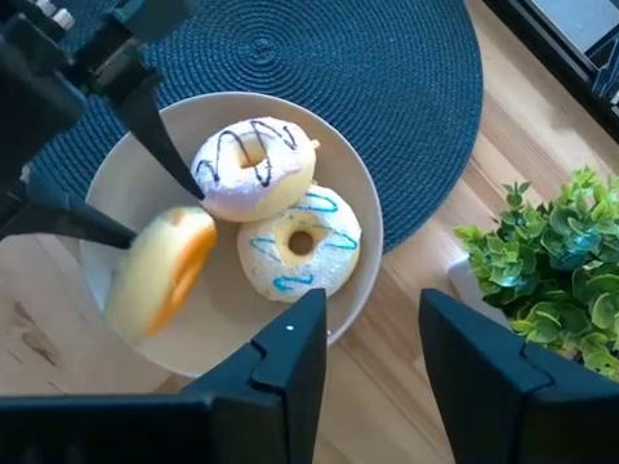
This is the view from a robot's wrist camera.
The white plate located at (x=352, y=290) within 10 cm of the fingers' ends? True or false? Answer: False.
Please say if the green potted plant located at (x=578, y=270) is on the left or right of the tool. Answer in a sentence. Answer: The side of the gripper that the green potted plant located at (x=578, y=270) is on is the right.
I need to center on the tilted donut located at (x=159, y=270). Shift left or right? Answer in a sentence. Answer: Horizontally, the tilted donut located at (x=159, y=270) is offset from the gripper to the left.
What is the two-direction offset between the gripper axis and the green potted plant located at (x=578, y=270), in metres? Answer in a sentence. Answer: The in-plane displacement from the gripper axis to the green potted plant located at (x=578, y=270) amounts to 0.110 m to the right and 0.035 m down.
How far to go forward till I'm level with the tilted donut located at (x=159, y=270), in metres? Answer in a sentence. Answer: Projected onto the approach axis, the distance from the fingertips to the tilted donut located at (x=159, y=270) comes to 0.103 m.
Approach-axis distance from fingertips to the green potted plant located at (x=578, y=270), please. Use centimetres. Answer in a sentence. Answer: The green potted plant located at (x=578, y=270) lies ahead of the gripper tips, along the gripper axis, by 9.5 cm.
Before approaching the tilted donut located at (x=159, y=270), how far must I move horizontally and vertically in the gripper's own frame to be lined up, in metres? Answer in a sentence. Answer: In gripper coordinates, pointing the fingers straight at the tilted donut located at (x=159, y=270) calls for a shift of 0.106 m to the left and 0.039 m down.
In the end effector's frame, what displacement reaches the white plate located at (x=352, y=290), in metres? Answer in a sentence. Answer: Measured from the fingertips in the gripper's frame, the white plate located at (x=352, y=290) lies 0.001 m to the left, 0.083 m down and 0.163 m forward.
